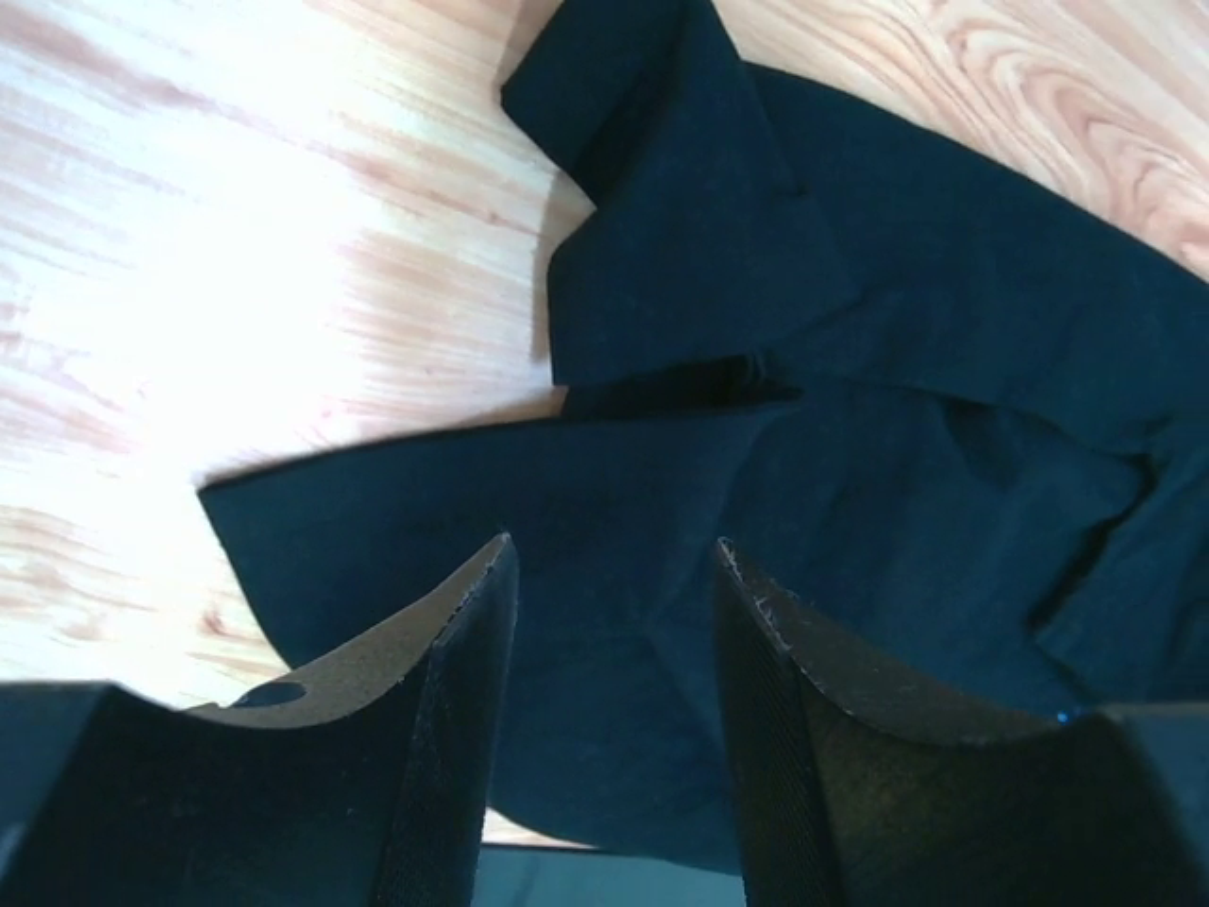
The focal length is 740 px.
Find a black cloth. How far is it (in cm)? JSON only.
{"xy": [854, 354], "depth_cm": 29.2}
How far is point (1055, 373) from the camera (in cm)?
32.5
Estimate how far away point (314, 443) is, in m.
0.242
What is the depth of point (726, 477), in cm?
25.7
